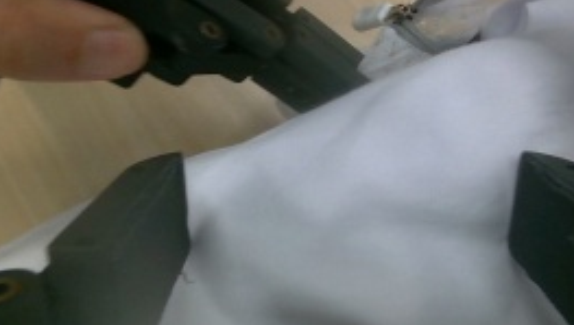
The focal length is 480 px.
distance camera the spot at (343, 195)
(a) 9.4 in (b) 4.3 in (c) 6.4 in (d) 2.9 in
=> b
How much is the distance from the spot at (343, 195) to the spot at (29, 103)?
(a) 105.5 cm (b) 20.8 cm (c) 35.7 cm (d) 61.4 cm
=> b
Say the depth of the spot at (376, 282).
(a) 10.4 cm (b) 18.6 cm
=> a
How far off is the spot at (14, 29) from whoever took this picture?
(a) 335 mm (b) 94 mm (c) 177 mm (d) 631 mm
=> b
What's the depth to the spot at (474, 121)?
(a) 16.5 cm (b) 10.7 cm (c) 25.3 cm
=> b
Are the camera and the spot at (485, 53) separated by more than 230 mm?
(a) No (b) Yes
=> a
